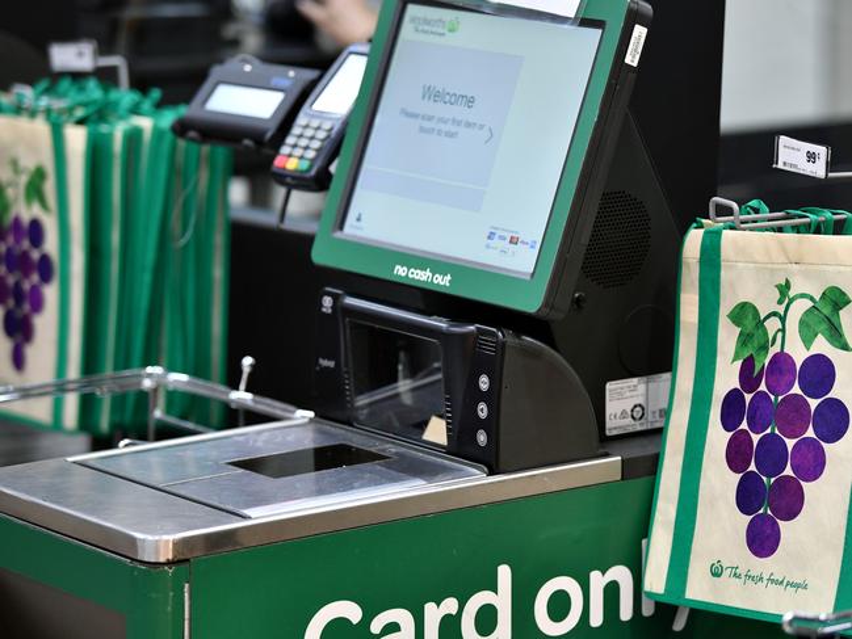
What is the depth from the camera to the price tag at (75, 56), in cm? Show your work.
Edges: (48, 56), (97, 56)
True span across the view ≈ 6.7 cm
Apparent span = 97 − 48 = 49 px
Focal length ≈ 3230 px
Depth = focal length × true span ÷ apparent span = 3230 × 6.7 ÷ 49 = 441.7 cm
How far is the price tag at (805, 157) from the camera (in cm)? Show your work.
Edges: (774, 151), (829, 164)
True span across the view ≈ 5.9 cm
Apparent span = √((829 − 774)² + (164 − 151)²) = 57 px
Depth = focal length × true span ÷ apparent span = 3230 × 5.9 ÷ 57 = 334.3 cm
